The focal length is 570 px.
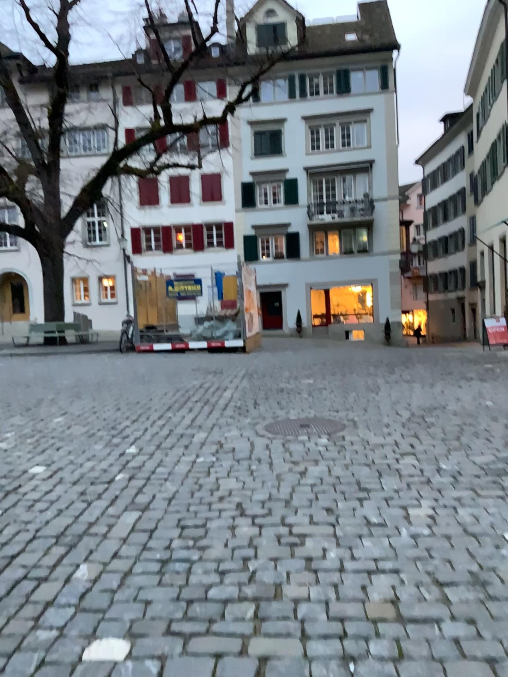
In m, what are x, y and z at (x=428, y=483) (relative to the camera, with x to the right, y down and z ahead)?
(1.16, 1.01, 3.74)

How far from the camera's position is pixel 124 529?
10.5 ft

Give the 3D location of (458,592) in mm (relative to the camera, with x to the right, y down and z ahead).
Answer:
(882, 1125, 2436)

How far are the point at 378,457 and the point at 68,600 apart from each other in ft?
8.53

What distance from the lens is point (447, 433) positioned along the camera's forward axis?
4898 mm

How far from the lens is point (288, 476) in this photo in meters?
4.04

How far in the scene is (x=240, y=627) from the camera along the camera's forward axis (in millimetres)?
2209

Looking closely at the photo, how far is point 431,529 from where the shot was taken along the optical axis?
3.07 meters

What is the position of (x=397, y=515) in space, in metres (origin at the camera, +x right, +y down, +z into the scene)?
(0.83, 1.06, 3.26)

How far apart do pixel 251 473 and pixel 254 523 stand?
92 centimetres

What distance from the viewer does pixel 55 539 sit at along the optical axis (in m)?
3.10

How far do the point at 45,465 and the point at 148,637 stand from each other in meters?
2.59

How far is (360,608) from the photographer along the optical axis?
7.65ft

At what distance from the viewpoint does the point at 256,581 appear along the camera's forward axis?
2.58m

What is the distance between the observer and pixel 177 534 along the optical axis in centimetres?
312
